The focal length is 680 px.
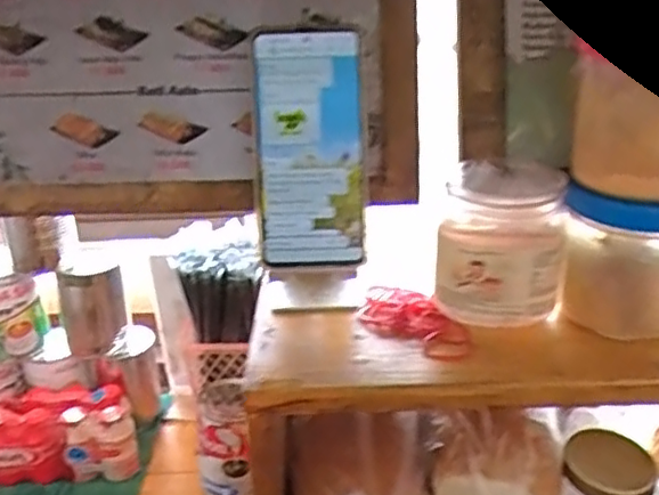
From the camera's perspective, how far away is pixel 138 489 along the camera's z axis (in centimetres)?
70.4

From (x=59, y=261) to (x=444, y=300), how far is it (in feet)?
1.427

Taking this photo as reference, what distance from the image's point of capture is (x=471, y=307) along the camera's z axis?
437 mm

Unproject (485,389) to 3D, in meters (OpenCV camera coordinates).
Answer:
(0.090, 0.082, 0.394)

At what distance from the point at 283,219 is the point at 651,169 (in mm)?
224

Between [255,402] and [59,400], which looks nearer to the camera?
[255,402]

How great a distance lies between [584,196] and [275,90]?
206 millimetres

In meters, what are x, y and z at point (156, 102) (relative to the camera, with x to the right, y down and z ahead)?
(-0.120, -0.101, 0.475)

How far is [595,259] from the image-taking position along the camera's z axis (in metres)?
0.426

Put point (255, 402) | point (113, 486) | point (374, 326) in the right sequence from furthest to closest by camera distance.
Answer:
point (113, 486)
point (374, 326)
point (255, 402)

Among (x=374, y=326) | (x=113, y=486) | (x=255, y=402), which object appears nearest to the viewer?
(x=255, y=402)

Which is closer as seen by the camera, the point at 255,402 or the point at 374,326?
the point at 255,402

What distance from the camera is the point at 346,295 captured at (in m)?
0.535

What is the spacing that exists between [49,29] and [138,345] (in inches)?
15.35

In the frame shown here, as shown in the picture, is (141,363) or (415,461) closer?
(415,461)

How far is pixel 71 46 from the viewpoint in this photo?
479 mm

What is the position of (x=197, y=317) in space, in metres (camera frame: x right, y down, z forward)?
(-0.131, 0.070, 0.678)

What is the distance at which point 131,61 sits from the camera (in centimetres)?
48.0

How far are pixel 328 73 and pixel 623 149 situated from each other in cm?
18.4

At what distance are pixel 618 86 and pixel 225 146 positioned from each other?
0.254 metres

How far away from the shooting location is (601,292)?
429 millimetres

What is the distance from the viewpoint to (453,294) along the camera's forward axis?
44.0 cm

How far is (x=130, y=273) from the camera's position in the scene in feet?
2.458
